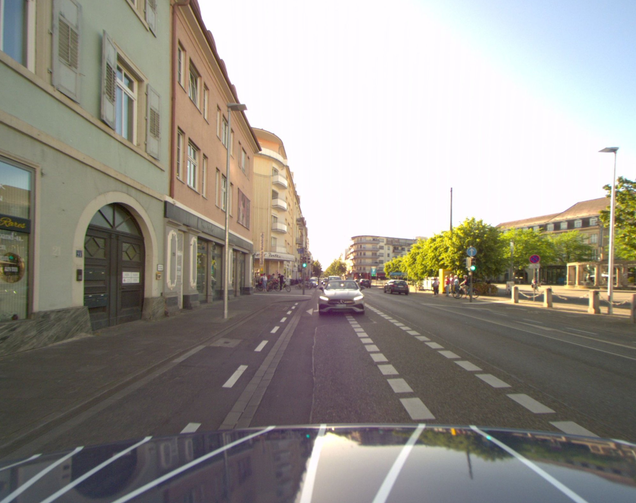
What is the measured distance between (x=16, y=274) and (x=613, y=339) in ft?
49.7

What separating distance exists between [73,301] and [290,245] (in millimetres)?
42200

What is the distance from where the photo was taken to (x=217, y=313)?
37.8ft

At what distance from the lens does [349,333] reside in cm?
836

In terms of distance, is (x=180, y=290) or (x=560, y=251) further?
(x=560, y=251)

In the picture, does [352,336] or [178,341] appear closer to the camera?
[178,341]

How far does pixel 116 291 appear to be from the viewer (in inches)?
311

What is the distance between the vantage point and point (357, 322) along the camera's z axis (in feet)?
33.8

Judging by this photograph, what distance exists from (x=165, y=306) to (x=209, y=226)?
4833 mm

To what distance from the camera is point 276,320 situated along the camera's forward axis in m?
10.9

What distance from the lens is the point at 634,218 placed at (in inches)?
625

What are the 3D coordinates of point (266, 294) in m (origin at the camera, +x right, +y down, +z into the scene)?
(-4.06, 3.48, 23.11)

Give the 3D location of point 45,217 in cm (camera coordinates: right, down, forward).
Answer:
(-515, -61, 571)

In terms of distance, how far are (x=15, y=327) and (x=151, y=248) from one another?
4424 mm

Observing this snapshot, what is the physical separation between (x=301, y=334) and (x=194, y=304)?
18.8ft

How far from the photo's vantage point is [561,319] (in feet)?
40.4

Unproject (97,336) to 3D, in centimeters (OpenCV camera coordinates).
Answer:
(-531, 206, 698)

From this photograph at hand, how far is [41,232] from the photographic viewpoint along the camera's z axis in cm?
561

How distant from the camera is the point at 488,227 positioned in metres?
26.9

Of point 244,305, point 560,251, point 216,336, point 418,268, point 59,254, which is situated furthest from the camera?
point 560,251

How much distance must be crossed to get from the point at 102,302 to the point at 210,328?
2.72 metres

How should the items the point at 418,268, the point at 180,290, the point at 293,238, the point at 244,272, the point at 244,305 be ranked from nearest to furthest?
the point at 180,290 → the point at 244,305 → the point at 244,272 → the point at 418,268 → the point at 293,238

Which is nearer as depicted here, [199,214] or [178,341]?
[178,341]
